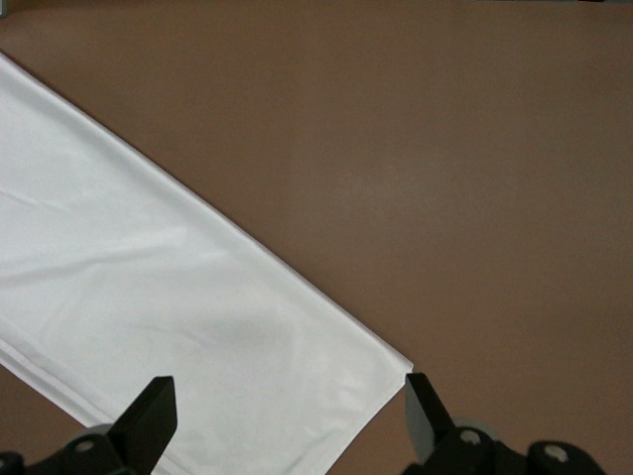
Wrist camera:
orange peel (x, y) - not found
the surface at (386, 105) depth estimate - 557 millimetres
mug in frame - no
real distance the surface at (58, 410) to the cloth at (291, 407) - 340 millimetres
